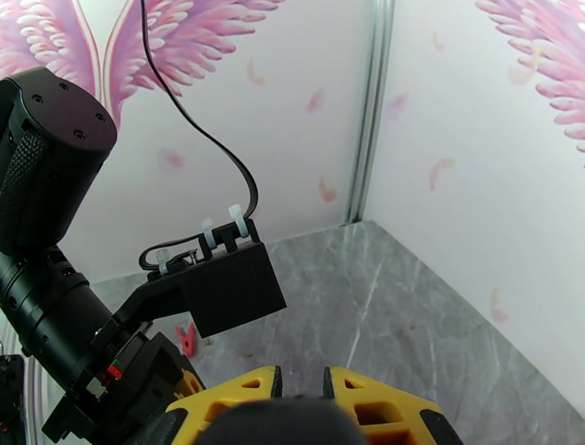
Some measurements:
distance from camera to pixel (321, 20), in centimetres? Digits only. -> 48.0
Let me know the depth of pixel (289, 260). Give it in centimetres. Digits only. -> 55.4
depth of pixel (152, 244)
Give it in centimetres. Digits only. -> 54.2
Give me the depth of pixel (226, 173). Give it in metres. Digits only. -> 0.553
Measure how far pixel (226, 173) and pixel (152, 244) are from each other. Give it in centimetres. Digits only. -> 19.8
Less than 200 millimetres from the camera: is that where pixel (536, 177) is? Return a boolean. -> false
